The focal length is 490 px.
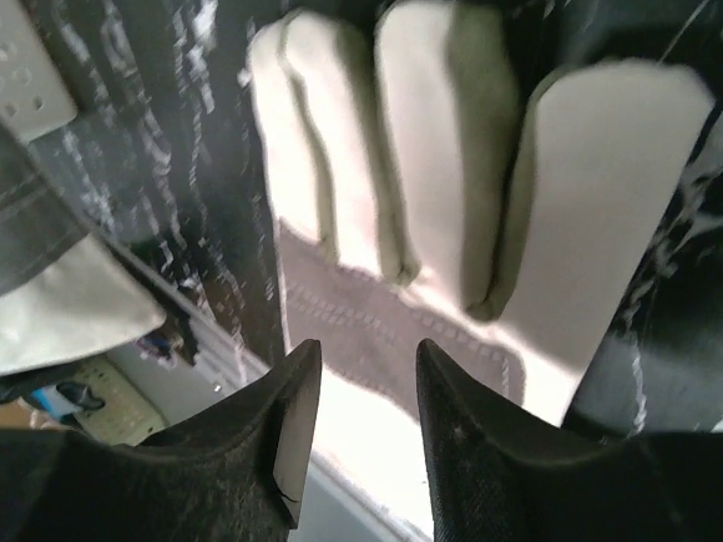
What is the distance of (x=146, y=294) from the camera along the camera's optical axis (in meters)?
0.300

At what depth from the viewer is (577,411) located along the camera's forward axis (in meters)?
0.155

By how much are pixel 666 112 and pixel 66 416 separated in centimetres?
80.7

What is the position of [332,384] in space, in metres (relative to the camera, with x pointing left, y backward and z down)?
(0.015, -0.257, 0.060)

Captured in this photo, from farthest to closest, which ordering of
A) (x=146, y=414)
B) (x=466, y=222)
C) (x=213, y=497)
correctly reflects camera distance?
(x=146, y=414) > (x=466, y=222) > (x=213, y=497)

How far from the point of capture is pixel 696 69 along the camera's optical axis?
0.091m

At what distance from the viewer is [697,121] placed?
88mm

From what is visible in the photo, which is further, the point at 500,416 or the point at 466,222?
the point at 466,222

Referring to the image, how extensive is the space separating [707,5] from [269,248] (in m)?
0.195

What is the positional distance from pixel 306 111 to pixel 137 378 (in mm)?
673

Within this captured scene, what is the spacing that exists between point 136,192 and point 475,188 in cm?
28.0

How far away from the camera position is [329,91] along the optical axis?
140 mm

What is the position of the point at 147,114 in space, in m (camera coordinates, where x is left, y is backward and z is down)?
(0.113, -0.264, -0.083)

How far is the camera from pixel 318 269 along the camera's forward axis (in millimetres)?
203

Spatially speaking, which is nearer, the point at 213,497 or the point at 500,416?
the point at 213,497

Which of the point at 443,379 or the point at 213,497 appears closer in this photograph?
the point at 213,497

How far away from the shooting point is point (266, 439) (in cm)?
8.0

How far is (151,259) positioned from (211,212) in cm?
14.5

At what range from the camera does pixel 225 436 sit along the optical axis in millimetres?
74

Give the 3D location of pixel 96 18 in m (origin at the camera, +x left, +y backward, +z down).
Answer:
(0.132, -0.250, -0.126)

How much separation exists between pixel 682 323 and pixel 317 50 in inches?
4.60

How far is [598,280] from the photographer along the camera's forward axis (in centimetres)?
12.2

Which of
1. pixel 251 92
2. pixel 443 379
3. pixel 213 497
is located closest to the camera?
pixel 213 497
